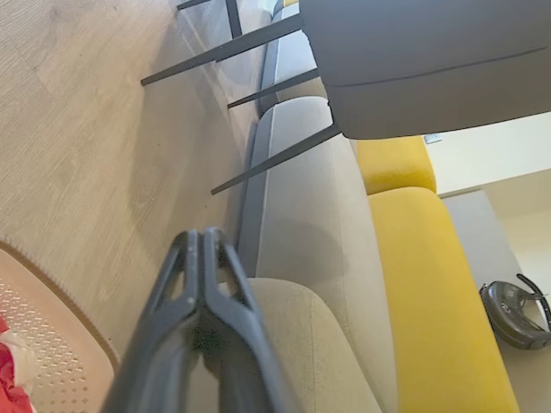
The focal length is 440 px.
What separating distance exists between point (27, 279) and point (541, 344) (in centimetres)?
207.2

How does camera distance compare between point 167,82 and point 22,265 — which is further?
point 167,82

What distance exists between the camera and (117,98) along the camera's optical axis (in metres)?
0.934

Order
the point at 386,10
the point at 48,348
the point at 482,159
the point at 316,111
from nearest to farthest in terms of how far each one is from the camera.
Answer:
the point at 48,348 → the point at 386,10 → the point at 316,111 → the point at 482,159

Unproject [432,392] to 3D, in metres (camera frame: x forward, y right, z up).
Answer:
(1.458, 0.479, -0.576)

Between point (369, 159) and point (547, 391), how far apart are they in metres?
1.216

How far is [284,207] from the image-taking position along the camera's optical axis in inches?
52.11

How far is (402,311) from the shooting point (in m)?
1.681

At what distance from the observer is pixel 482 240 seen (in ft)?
7.477

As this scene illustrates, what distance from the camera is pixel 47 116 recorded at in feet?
2.334

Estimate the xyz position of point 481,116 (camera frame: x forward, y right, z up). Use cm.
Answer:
(103.8, 45.5, 20.4)

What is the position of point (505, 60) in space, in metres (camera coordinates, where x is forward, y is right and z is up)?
(0.925, 0.455, 0.293)

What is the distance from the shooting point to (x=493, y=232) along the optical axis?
2303mm

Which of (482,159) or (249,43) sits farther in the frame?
(482,159)

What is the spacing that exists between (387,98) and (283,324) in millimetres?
604

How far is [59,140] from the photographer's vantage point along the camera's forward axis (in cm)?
72.4

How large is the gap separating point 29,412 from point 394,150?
2.152 metres

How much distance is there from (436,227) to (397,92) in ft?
3.517

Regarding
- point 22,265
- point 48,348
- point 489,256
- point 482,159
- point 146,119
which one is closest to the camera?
point 22,265

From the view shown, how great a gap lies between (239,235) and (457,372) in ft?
2.666

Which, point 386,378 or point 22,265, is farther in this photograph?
point 386,378

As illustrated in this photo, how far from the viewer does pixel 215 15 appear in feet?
5.779

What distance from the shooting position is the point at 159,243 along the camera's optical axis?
3.119ft
